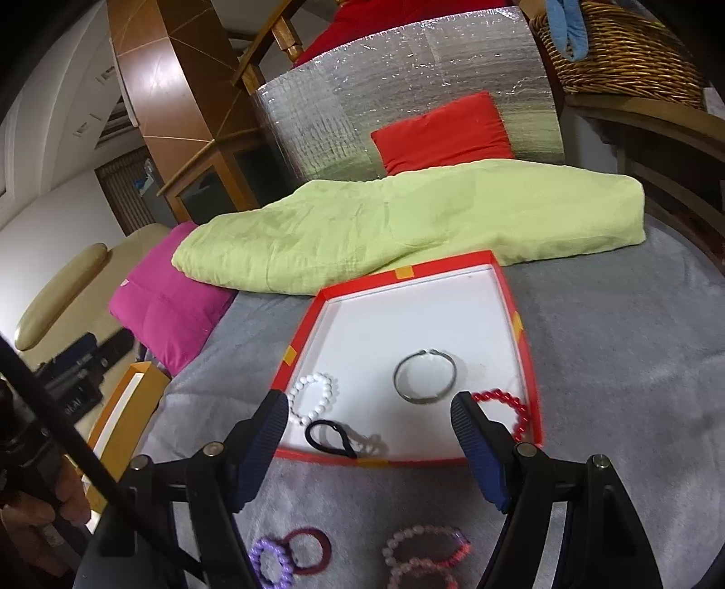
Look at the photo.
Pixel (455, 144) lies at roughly 0.66 m from the camera.
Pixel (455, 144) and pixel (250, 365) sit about 0.77 m from each other.
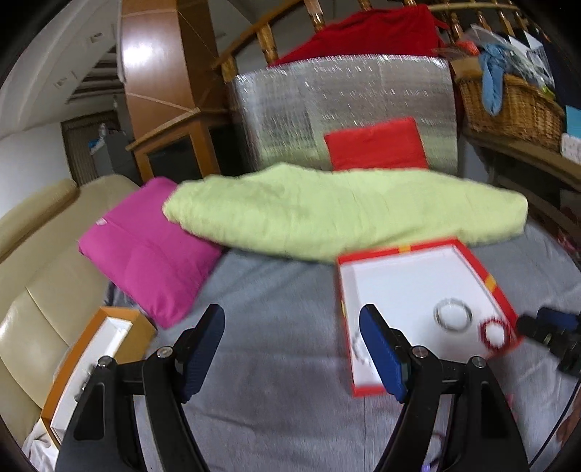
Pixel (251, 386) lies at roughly 0.26 m from the camera.
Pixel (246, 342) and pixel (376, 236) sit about 0.31 m from each other.
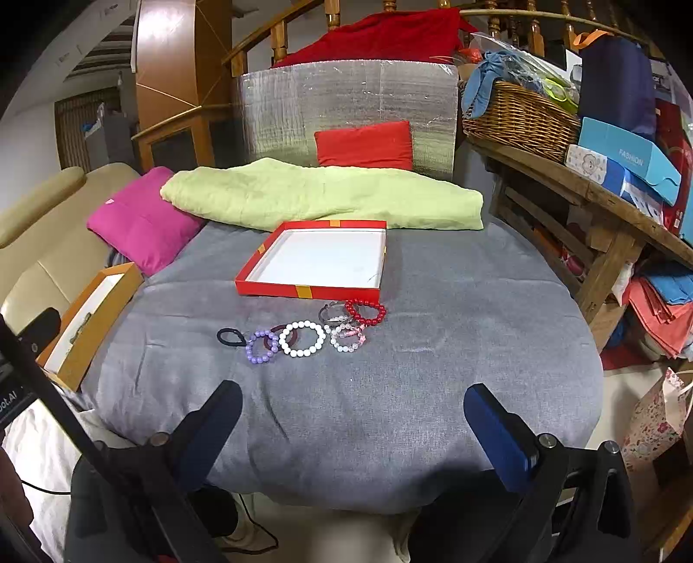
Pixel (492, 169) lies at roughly 1.01 m from the camera.
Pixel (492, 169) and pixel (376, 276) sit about 1.00 m from each other.
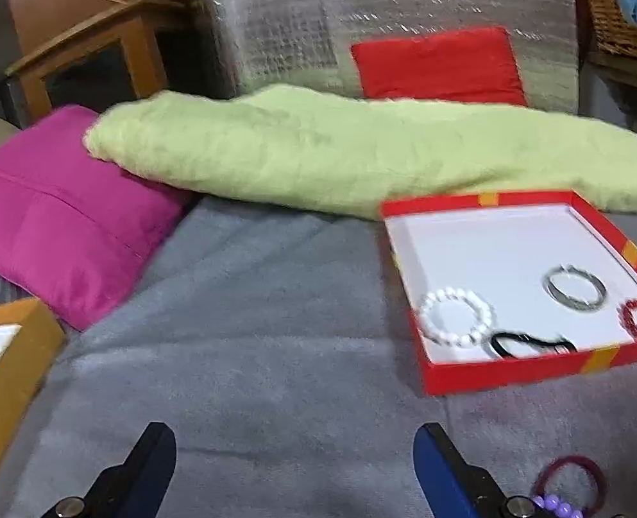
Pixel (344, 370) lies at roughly 0.28 m from the camera.
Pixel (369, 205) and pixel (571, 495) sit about 0.38 m from each other.
